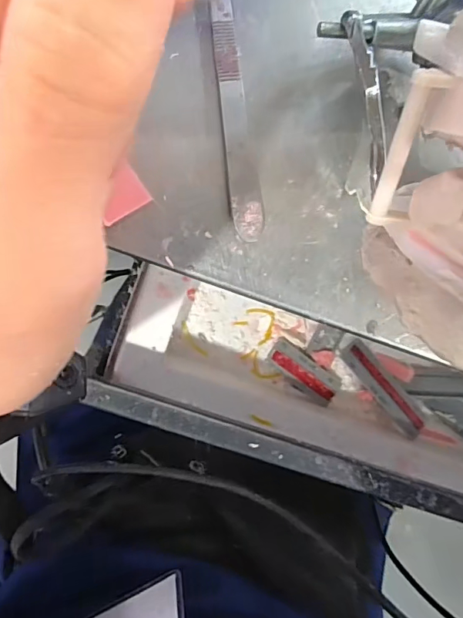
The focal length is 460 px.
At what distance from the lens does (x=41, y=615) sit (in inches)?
12.72

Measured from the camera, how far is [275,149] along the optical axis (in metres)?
0.183

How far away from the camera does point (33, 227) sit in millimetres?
69

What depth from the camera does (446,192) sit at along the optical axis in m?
0.124

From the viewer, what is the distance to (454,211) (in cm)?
12.3

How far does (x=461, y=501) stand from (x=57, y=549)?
268mm

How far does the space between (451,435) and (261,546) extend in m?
0.184

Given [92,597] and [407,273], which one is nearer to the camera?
[407,273]

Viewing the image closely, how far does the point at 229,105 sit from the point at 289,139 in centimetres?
2.8

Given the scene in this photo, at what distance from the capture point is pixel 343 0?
7.09 inches

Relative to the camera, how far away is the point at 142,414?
0.276 metres

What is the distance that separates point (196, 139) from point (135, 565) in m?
0.295

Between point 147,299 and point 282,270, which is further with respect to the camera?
point 147,299

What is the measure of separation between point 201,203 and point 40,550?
28.1 cm

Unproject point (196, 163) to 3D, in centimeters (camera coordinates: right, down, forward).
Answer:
(-1.4, -5.9, 17.9)

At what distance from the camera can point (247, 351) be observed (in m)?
0.370

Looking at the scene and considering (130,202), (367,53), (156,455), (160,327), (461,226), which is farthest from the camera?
(156,455)

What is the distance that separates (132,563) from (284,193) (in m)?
0.282

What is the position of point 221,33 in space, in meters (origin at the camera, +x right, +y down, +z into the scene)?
(-0.004, -0.107, 0.168)

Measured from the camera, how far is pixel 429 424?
1.376 ft

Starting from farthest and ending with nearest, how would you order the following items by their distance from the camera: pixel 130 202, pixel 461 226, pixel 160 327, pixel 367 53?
pixel 160 327, pixel 130 202, pixel 367 53, pixel 461 226

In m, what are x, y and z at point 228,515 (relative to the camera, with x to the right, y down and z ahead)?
(-0.004, 0.149, 0.360)

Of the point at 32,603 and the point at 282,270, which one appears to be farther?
the point at 32,603
